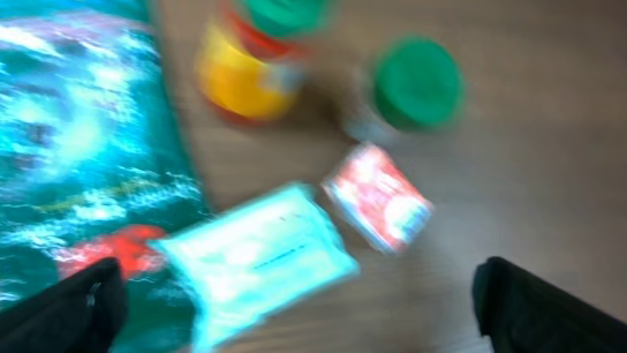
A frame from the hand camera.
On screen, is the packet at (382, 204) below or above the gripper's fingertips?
In the image, the packet at (382, 204) is above the gripper's fingertips.
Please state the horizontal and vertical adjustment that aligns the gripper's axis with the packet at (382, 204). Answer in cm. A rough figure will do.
Move the gripper 6 cm right and 10 cm down.
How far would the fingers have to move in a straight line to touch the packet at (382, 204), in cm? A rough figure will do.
21 cm from the fingertips.
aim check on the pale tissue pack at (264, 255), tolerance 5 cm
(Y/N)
N
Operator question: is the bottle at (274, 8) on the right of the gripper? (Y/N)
N
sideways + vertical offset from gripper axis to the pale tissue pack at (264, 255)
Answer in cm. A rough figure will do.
Go 3 cm left and 11 cm down.
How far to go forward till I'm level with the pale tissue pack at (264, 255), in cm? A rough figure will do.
13 cm more.
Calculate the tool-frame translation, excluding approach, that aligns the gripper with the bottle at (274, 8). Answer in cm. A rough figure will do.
In the gripper's own frame, pointing the fingers straight at the bottle at (274, 8) calls for a shift of 1 cm left and 5 cm up.
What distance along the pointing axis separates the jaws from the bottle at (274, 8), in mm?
100 mm forward.
